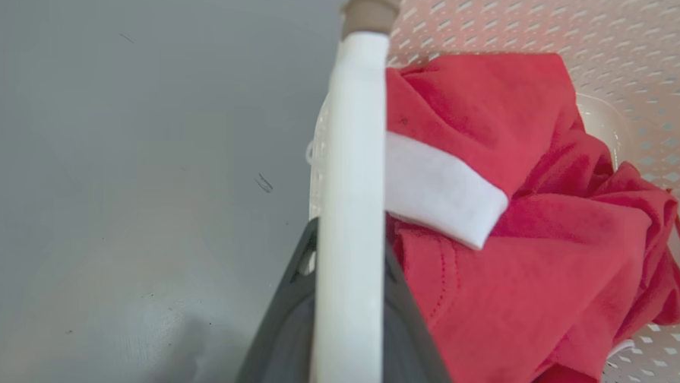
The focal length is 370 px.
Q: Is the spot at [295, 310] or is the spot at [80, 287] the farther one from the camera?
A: spot at [80, 287]
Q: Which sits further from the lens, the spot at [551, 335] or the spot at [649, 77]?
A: spot at [649, 77]
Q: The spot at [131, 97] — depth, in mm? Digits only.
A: 205
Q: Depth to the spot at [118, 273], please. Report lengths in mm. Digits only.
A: 204
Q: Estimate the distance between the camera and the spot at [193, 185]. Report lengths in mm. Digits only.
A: 214
